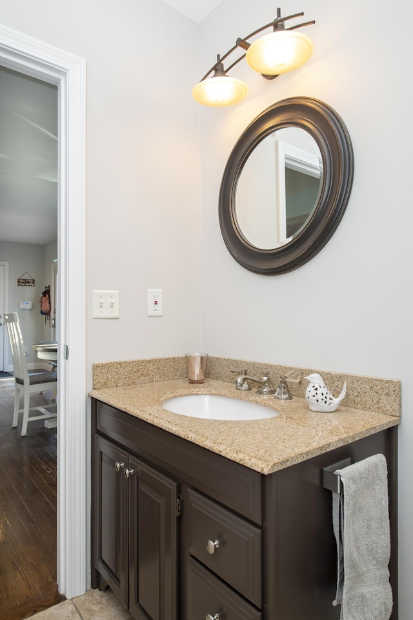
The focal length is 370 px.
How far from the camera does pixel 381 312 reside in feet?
3.82

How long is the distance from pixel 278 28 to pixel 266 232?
2.29 ft

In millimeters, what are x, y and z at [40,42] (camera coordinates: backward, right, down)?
(-1456, -645, -1042)

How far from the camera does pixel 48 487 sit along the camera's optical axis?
8.13 ft

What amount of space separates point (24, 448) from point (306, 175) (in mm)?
3126

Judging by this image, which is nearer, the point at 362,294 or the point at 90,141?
the point at 362,294

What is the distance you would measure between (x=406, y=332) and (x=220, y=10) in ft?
5.82

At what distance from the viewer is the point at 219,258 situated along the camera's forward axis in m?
1.83

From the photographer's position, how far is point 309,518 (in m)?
0.87

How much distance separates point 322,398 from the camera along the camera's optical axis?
1.16 metres

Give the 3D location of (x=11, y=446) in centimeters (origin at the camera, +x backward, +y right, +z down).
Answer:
(-323, -168, 118)

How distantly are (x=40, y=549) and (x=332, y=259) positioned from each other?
6.23ft

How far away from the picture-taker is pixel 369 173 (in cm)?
120

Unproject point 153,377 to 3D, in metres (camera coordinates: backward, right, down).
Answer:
(-1.74, -0.25, 0.31)

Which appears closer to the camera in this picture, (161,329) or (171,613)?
(171,613)

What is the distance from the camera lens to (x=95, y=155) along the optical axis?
5.23 ft

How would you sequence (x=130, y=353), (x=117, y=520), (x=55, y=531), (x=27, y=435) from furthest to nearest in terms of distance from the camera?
(x=27, y=435)
(x=55, y=531)
(x=130, y=353)
(x=117, y=520)

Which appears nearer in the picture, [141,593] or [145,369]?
[141,593]

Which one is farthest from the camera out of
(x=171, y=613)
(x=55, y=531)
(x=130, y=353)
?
(x=55, y=531)

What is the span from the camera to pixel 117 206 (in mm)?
1653

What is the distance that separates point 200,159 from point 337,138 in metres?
0.87

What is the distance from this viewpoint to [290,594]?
0.81 meters

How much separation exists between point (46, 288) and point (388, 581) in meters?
7.92
